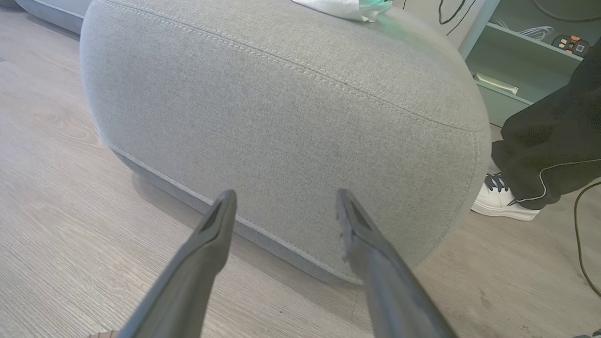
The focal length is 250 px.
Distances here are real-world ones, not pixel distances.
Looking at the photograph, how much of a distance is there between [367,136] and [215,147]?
17.4 centimetres

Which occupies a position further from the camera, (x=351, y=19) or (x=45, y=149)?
(x=45, y=149)

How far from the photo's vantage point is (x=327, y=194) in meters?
0.264

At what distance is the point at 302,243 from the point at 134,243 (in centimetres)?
29.4

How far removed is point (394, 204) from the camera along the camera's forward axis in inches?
9.67

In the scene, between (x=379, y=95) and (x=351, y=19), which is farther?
(x=351, y=19)

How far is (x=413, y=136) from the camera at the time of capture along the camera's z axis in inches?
8.79

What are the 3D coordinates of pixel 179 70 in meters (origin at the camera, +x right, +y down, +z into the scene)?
(-0.132, -0.108, 0.271)

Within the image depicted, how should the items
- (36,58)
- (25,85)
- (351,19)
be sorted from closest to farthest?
1. (351,19)
2. (25,85)
3. (36,58)

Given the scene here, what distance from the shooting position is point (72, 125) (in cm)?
58.4

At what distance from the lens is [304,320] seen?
0.385 meters

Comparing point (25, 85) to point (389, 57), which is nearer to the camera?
point (389, 57)

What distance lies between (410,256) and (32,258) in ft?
1.739

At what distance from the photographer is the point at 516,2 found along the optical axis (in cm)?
116.2

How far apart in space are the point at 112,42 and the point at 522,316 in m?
0.824

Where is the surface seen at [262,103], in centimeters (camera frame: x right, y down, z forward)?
(-3.8, -6.5, 25.0)

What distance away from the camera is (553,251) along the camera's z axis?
26.47 inches

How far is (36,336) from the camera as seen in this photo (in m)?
0.286

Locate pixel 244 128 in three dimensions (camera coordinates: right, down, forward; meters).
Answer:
(-0.060, -0.043, 0.268)

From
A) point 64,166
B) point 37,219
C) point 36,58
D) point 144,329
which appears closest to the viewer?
point 144,329

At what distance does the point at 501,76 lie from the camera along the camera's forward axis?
136.6 cm

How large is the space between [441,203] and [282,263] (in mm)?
295

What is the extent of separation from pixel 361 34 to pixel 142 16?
24.8cm
